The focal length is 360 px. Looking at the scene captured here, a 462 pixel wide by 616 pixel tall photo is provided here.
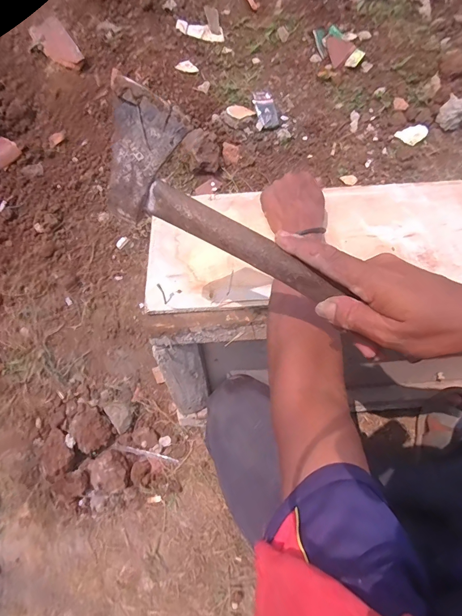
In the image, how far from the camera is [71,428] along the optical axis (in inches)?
29.16

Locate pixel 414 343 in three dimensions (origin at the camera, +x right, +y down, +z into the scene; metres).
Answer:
(0.125, 0.024, 0.244)

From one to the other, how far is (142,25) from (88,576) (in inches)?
52.55

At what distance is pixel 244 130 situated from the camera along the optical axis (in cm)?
94.2

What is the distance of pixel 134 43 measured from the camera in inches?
39.18

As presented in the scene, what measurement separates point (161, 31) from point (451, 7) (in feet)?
2.91

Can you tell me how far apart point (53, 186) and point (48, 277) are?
0.24m

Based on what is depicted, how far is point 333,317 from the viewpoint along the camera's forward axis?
26.5 cm

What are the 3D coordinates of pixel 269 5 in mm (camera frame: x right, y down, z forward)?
(113, -884, 1042)

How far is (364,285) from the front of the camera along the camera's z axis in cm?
24.8

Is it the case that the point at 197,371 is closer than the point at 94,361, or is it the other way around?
the point at 197,371

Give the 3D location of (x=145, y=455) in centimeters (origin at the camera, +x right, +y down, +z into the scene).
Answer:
(-17.7, 30.6, 73.9)

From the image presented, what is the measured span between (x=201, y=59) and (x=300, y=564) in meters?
1.16

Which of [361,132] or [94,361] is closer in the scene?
[94,361]

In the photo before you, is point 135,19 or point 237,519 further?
point 135,19

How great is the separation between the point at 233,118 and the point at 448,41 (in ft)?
2.29

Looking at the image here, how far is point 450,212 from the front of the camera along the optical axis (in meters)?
0.51

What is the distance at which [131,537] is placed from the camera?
2.243 feet

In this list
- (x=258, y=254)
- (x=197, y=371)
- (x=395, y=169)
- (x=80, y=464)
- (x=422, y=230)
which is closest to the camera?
(x=258, y=254)

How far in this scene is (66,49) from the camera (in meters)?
0.95

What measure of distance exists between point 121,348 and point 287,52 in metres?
0.93

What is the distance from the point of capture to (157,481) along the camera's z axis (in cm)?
73.2

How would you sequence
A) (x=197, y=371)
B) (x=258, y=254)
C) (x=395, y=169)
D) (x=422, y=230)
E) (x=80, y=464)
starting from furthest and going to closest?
1. (x=395, y=169)
2. (x=80, y=464)
3. (x=197, y=371)
4. (x=422, y=230)
5. (x=258, y=254)
